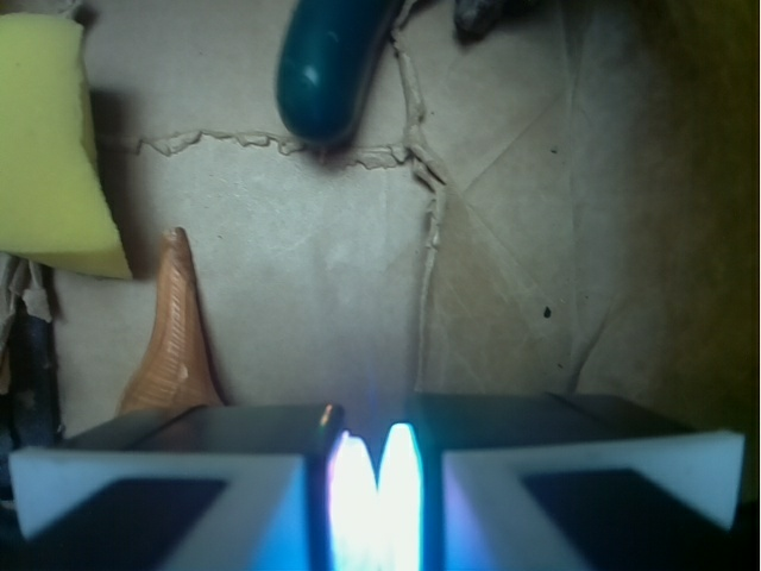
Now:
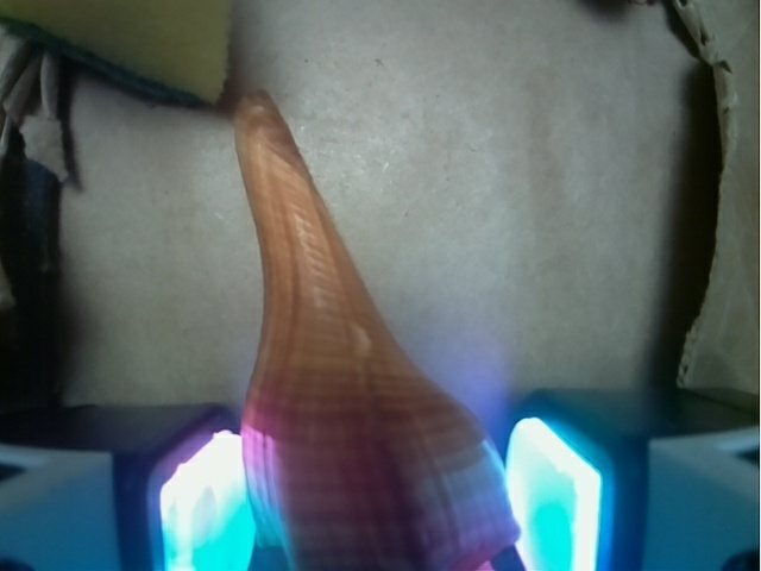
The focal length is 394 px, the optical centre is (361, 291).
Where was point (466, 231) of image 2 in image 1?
[278, 328]
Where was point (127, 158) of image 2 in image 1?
[89, 303]
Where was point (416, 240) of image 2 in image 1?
[249, 335]
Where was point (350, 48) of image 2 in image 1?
[203, 230]
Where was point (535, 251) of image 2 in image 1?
[321, 335]
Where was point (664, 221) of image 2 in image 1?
[407, 309]
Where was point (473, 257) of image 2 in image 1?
[283, 342]
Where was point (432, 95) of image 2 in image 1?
[253, 253]
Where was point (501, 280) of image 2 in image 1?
[300, 353]
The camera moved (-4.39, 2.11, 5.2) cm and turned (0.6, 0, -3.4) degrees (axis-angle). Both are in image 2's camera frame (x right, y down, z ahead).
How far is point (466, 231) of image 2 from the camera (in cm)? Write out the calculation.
Same point in image 1: (278, 328)
Lens distortion: small
With the camera's turn undone = (278, 328) rotated by (-0.6, 0, 3.4) degrees = (276, 327)
Disparity in x = 276 - 466 = -190 px
Pixels from centre = 276 - 361 = -85 px
Depth = (focal length · move right - pixels from centre · move ahead) / disparity = (394 · (-4.39) - (-85) · 5.2) / (-190) = (-1729.66 - (-442)) / (-190) = -1287.66 / (-190) = 6.8 cm
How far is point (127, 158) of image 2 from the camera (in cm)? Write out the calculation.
Same point in image 1: (89, 303)
Lens distortion: too large to triangulate
Depth by eye ≈ 6.0 cm
